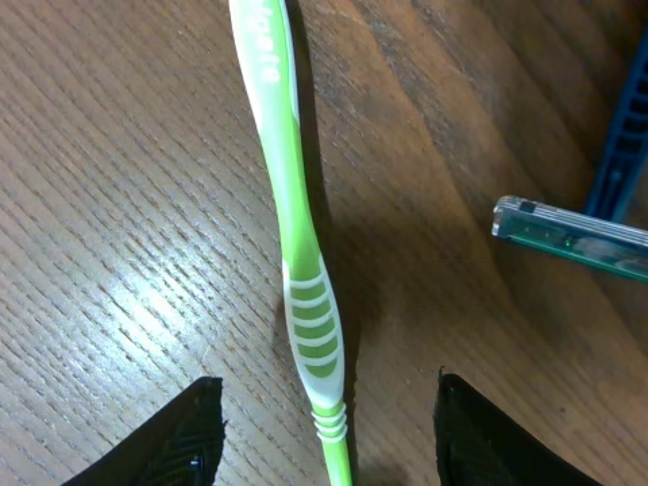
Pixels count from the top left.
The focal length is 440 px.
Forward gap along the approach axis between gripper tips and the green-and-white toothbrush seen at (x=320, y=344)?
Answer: 1.4 cm.
